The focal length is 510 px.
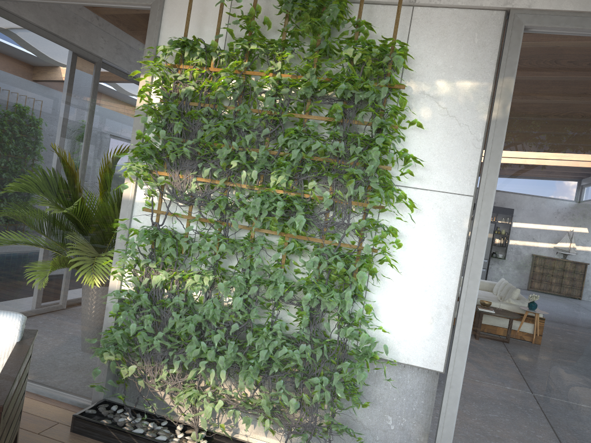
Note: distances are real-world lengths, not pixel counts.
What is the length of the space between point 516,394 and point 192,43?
2.56 metres

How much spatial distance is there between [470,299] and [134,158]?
2.03 metres

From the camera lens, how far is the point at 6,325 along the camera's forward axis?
2439 mm

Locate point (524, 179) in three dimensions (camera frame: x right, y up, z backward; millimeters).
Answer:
(1173, 217, -2616)

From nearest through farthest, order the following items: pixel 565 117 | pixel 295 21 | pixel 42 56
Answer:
pixel 565 117
pixel 295 21
pixel 42 56

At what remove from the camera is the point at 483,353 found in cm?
266

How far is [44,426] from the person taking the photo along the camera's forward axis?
2950 millimetres

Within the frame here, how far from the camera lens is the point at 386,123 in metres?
2.58

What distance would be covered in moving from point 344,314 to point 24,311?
7.28 feet

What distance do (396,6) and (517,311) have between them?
68.5 inches

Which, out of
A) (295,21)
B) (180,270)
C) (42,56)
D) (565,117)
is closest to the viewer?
(565,117)

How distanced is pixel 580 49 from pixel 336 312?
180 centimetres

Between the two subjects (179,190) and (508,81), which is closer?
(508,81)

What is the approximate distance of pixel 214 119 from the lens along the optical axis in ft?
9.52

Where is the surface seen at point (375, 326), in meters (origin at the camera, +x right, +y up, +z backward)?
(0.44, -0.57, -2.79)

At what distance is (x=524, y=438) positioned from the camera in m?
2.60

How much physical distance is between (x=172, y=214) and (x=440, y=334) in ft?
5.32

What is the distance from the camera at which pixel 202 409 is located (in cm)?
290

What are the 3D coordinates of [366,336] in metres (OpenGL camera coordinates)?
(0.36, -0.58, -2.60)

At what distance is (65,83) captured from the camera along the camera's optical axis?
337 centimetres

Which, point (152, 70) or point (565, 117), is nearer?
point (565, 117)

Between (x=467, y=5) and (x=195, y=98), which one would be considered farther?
(x=195, y=98)

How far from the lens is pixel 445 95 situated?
8.88 ft
